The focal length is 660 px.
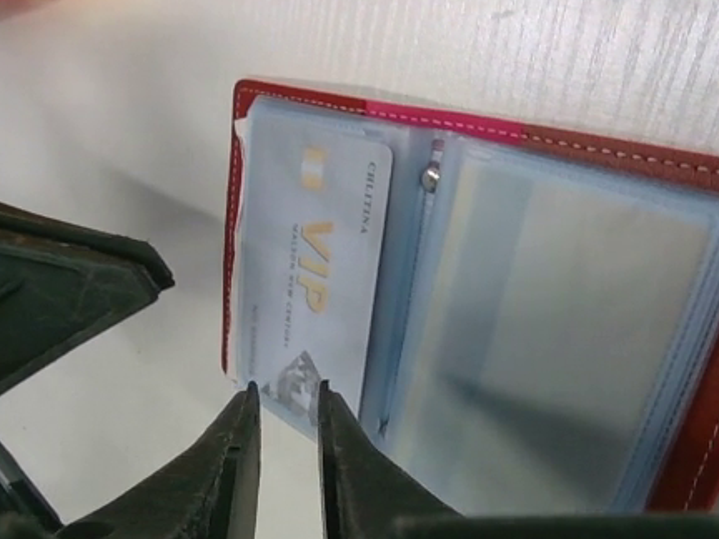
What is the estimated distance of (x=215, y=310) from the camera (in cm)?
23.7

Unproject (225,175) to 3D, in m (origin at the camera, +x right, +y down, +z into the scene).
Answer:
(-0.045, -0.032, 0.221)

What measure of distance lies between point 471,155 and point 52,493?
364 millimetres

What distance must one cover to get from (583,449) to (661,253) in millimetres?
45

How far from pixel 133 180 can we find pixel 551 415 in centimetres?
19.0

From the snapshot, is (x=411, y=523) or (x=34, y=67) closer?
(x=411, y=523)

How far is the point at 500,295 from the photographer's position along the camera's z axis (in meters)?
0.153

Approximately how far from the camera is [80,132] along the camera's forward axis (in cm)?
28.7

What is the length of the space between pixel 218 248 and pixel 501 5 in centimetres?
12.5

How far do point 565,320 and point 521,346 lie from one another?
0.012m

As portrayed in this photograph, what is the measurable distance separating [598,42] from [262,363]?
133mm

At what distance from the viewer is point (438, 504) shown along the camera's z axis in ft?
0.276

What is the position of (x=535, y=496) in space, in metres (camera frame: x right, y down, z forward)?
(0.041, 0.053, 0.151)

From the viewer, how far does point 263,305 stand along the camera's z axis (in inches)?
8.09

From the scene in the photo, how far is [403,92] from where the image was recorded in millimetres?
168

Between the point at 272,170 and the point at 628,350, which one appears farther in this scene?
the point at 272,170

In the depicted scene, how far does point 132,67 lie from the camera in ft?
0.823

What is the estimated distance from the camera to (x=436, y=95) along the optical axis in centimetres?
16.2

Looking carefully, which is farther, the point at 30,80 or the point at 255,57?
the point at 30,80

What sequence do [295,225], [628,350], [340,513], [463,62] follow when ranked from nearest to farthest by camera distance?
[340,513] → [628,350] → [463,62] → [295,225]

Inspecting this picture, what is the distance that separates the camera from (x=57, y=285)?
6.90 inches

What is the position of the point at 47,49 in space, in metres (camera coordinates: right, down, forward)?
(-0.143, -0.101, 0.296)

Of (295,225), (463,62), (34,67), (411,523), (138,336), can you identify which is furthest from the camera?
(34,67)
